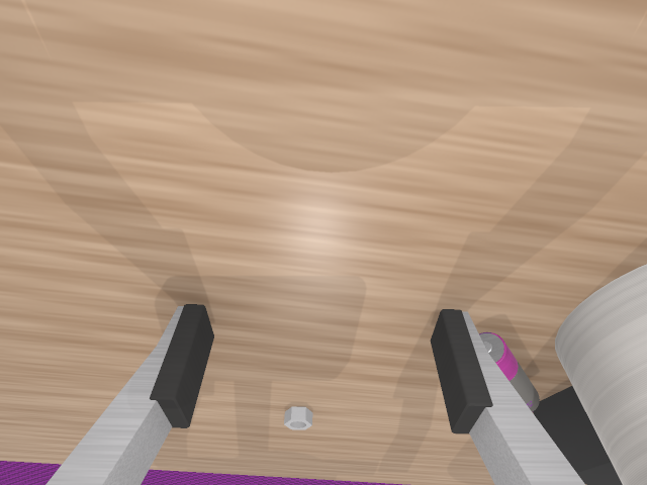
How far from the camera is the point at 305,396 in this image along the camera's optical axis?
188 millimetres

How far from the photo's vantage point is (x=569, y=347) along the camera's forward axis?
14.0 centimetres

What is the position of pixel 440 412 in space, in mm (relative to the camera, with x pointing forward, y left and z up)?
(199, -62, -91)

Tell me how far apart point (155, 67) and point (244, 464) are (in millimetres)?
259

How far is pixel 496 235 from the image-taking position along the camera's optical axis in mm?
114

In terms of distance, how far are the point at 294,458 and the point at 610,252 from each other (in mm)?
220

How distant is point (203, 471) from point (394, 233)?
9.84 inches

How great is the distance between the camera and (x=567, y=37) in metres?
0.078

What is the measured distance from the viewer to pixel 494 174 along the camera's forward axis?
100mm

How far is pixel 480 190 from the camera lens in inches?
4.07

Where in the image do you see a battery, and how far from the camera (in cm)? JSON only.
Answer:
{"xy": [511, 369], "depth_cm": 14.3}

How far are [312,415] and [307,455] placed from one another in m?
0.060

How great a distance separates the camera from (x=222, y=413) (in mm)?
202

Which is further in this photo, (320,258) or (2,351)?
(2,351)

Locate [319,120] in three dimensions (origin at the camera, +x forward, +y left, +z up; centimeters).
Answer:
(9.0, 0.1, 2.9)

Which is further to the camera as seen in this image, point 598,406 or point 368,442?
point 368,442

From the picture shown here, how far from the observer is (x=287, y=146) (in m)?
0.095

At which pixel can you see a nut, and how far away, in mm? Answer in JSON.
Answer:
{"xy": [298, 415], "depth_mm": 192}

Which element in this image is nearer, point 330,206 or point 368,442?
point 330,206
